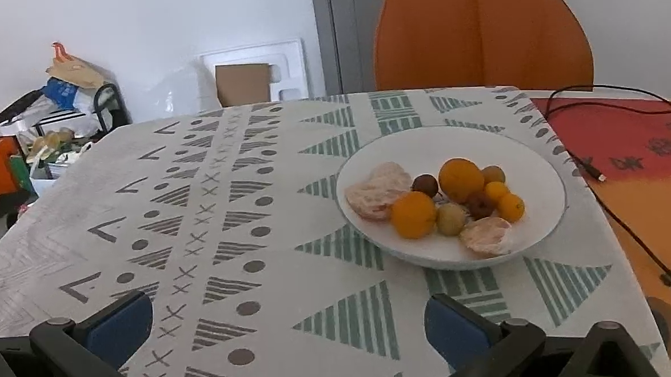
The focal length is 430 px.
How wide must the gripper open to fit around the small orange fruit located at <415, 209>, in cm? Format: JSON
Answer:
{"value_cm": 3.8}
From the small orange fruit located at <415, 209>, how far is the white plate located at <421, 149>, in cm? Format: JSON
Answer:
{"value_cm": 11.1}
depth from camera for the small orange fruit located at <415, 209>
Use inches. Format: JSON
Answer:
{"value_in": 13.3}
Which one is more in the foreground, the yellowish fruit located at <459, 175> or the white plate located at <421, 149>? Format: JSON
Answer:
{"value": "yellowish fruit"}
